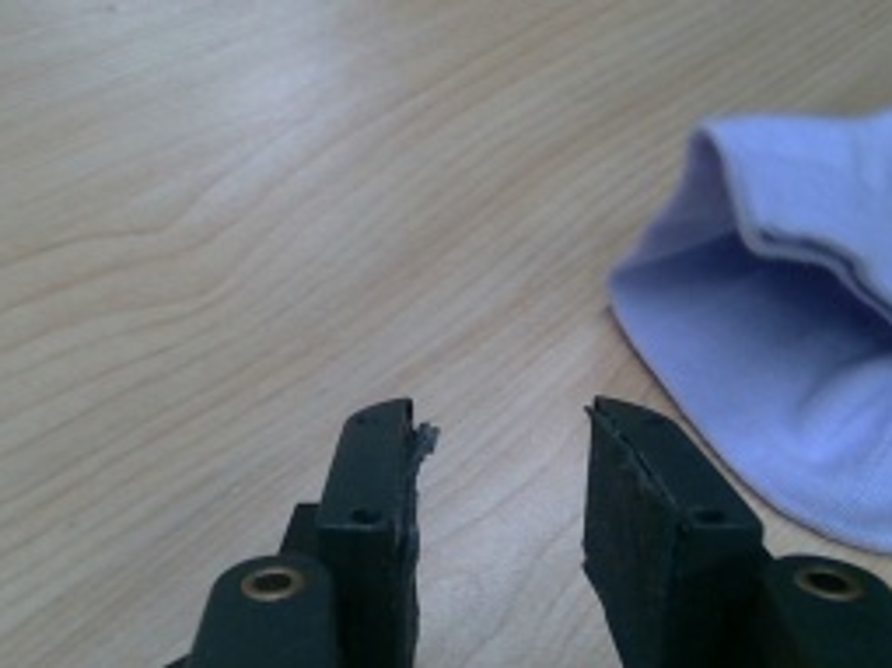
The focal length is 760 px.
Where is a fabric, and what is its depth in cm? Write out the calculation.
Pixel: (827, 400)
Edge pixels: (797, 519), (887, 112)
Apparent size = sqrt((887 - 797)**2 + (519 - 112)**2) = 417 px
Actual size ~ 8.6 cm
Distance from the camera = focal length * actual size / apparent size = 760 * 8.6 / 417 = 15.7 cm
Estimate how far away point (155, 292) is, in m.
0.181
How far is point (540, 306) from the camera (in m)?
0.184
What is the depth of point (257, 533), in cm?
15.0
